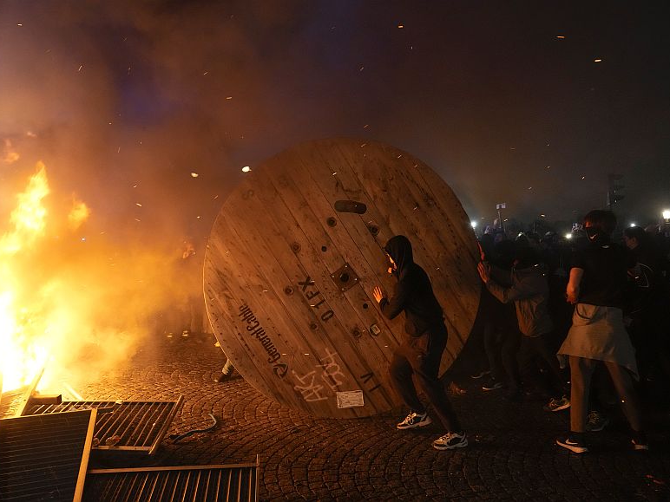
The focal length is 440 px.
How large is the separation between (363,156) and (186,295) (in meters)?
6.61

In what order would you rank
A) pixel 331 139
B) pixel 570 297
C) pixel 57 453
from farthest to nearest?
1. pixel 331 139
2. pixel 570 297
3. pixel 57 453

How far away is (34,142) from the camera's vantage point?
9.19 metres

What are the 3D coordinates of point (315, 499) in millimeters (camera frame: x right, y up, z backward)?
(-142, -1825, -3263)

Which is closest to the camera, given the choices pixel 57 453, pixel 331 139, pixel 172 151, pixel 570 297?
pixel 57 453

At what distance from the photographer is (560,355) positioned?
198 inches

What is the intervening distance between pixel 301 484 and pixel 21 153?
9.16 m

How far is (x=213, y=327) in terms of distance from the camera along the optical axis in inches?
184

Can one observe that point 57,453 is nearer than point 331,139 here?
Yes

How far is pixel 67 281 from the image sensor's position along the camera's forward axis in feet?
31.1

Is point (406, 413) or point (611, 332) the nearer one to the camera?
point (611, 332)

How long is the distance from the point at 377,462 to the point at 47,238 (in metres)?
8.59

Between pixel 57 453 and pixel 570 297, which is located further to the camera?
pixel 570 297

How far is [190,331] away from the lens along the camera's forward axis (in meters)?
9.72

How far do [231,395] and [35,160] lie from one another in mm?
6900

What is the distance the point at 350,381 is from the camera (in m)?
4.51

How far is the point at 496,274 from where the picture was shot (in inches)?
189

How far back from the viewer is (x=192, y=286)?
9819mm

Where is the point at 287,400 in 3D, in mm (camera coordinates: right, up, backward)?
(-478, -1523, -4529)

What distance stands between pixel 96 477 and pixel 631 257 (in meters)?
4.69

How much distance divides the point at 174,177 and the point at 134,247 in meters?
1.86

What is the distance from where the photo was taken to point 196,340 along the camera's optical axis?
910cm

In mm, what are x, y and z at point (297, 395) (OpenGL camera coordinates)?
(-380, -1467, -4513)
